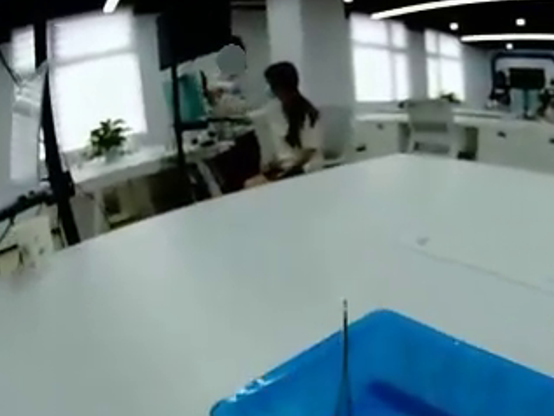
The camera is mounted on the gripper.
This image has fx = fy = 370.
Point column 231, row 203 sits seventy-two centimetres from the camera.
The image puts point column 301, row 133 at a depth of two hundred twelve centimetres.
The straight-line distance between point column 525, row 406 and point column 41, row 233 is sixty-four centimetres.
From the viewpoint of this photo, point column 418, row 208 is fifty-five centimetres away.
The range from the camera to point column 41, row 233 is fifty-one centimetres.
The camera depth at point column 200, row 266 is forty-four centimetres.
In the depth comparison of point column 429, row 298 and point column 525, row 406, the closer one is point column 525, row 406.
